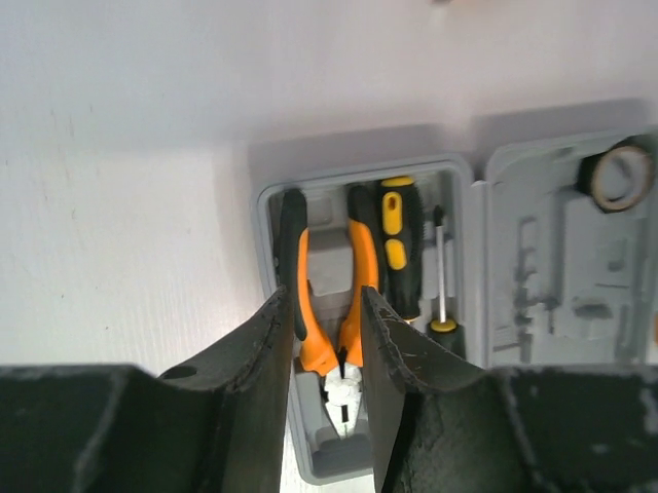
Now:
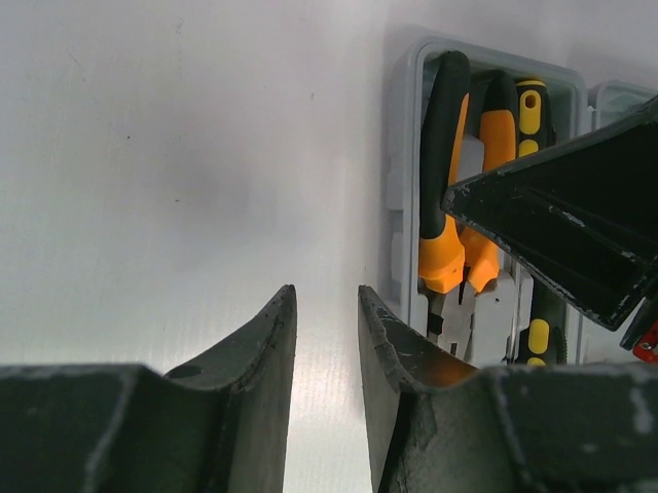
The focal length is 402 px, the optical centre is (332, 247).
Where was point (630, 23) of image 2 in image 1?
[568, 44]
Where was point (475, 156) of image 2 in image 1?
[340, 261]
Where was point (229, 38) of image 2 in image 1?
[113, 211]
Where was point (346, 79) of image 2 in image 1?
[218, 212]
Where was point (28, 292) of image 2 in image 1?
hidden
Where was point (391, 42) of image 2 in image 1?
[255, 168]
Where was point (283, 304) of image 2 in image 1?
on the gripper
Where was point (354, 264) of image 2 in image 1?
hidden
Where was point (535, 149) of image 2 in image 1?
[400, 247]
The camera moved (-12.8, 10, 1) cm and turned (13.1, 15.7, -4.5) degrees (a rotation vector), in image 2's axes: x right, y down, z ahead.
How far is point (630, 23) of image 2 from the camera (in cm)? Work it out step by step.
In image 1: (568, 44)
Lens distortion: small
Corrected for the turn = (568, 44) rotated by (-13.1, -15.7, 4.5) degrees = (435, 176)
Parallax in x = 435 − 630 = -195 px
Pixels from centre = 435 − 332 = 103 px
Depth = (focal length × move right − pixels from centre × move ahead) ÷ parallax = (402 × (-12.8) − 103 × 1) ÷ (-195) = (-5145.6 − 103) ÷ (-195) = -5248.6 ÷ (-195) = 26.9 cm
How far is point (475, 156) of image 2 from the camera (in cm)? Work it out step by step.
In image 1: (340, 261)
Lens distortion: small
Corrected for the turn = (340, 261) rotated by (-13.1, -15.7, 4.5) degrees = (220, 354)
Parallax in x = 220 − 475 = -255 px
Pixels from centre = 220 − 332 = -112 px
Depth = (focal length × move right − pixels from centre × move ahead) ÷ parallax = (402 × (-12.8) − (-112) × 1) ÷ (-255) = (-5145.6 − (-112)) ÷ (-255) = -5033.6 ÷ (-255) = 19.7 cm
